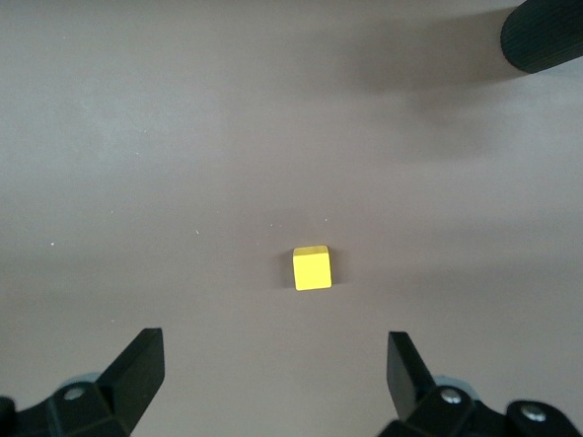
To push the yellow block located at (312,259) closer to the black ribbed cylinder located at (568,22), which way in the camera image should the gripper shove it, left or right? Right.
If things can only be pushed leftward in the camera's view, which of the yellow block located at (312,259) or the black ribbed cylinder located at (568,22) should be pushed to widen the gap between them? The yellow block.
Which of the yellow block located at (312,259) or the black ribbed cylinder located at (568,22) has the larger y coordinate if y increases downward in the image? The yellow block.
